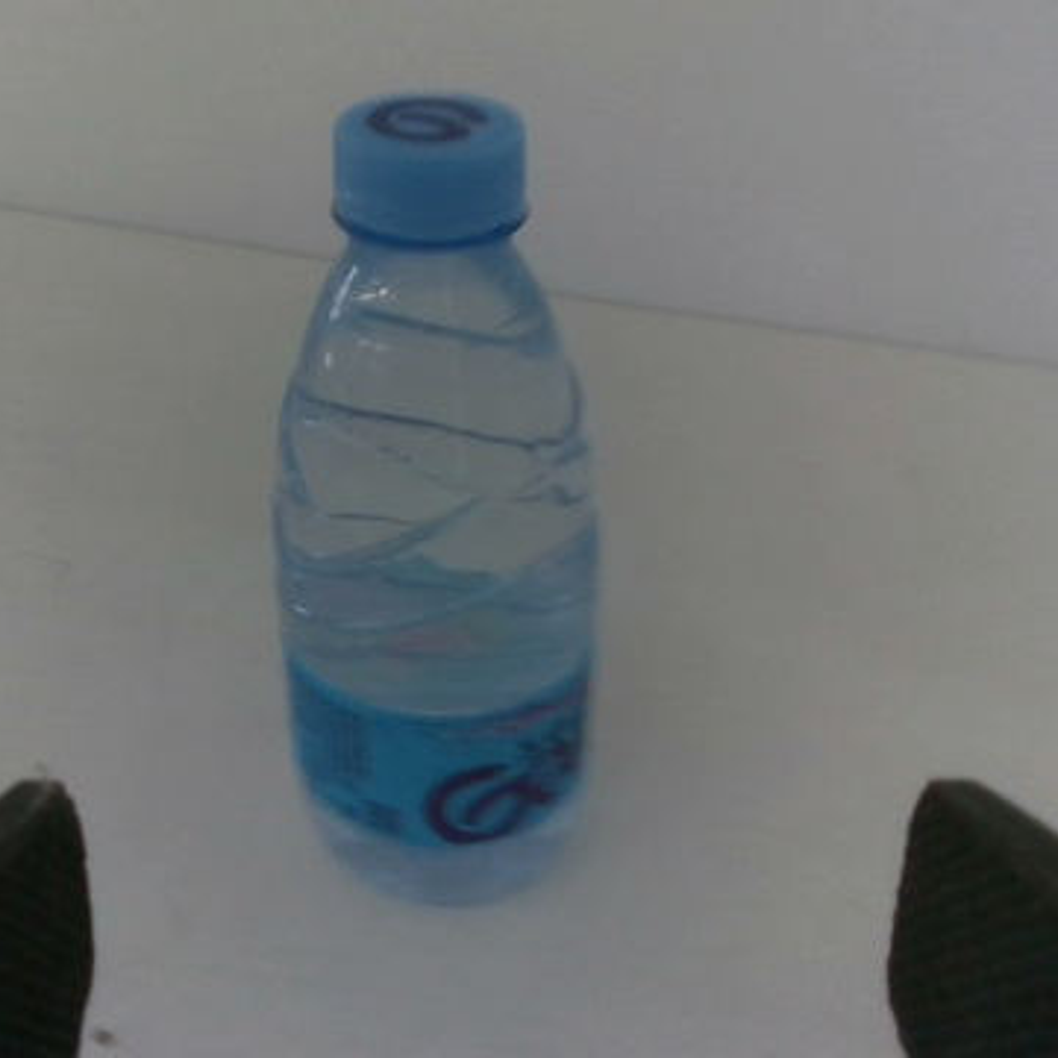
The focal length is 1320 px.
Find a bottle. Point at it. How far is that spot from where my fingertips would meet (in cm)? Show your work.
Where the fingertips would meet: at (486, 894), depth ≈ 11.9 cm
Bottle: at (471, 451), depth ≈ 22.8 cm
Ahead = object depth - fingertip depth = 22.8 - 11.9 = 10.9 cm
Right of the fingertips ≈ 0.4 cm
Down from the fingertips ≈ -4.7 cm
Total distance = √(ahead² + right² + down²) = √(10.9² + 0.4² + (-4.7)²) = 11.9 cm
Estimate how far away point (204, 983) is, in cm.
26.6
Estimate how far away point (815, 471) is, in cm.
42.6
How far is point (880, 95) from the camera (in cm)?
44.4
